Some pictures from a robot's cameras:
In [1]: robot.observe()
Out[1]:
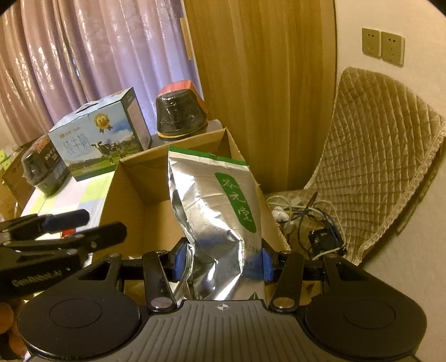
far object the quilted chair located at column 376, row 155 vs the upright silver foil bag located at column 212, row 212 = the quilted chair
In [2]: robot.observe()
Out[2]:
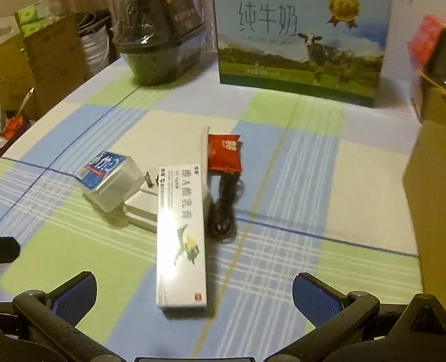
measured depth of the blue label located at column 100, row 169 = 0.294 metres
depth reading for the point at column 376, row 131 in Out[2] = 0.409 metres
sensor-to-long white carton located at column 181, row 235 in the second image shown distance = 0.238 metres
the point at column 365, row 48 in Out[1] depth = 0.397 metres
